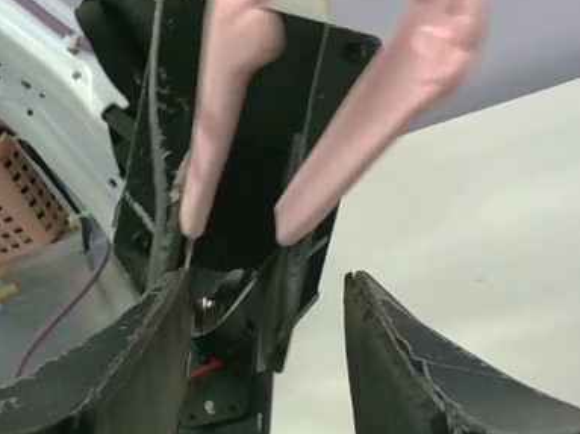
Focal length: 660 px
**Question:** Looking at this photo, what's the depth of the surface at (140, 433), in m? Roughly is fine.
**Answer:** 0.09m

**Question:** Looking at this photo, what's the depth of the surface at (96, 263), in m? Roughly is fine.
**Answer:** 0.87m

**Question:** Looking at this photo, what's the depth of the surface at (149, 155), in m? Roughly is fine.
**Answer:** 0.23m

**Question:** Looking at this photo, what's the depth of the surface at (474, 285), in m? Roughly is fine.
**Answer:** 0.59m

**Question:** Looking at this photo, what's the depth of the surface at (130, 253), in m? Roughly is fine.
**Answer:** 0.24m

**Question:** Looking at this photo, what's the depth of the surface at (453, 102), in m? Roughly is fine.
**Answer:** 0.84m

